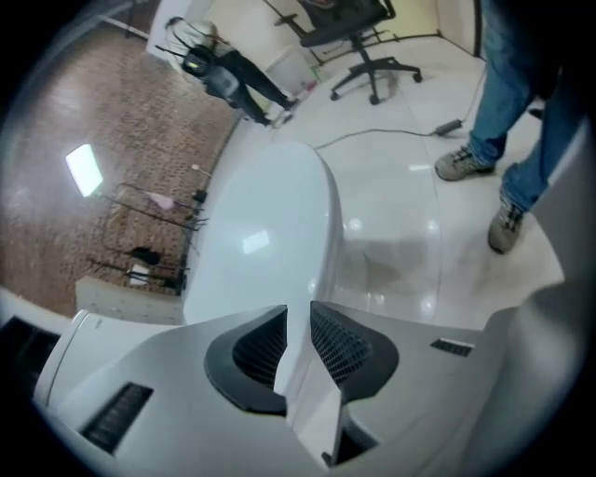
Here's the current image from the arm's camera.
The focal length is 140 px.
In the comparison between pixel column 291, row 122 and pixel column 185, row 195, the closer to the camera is pixel column 291, row 122.
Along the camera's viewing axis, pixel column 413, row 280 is 36.9 cm out.
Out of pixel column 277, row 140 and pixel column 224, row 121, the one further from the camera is pixel column 224, row 121.
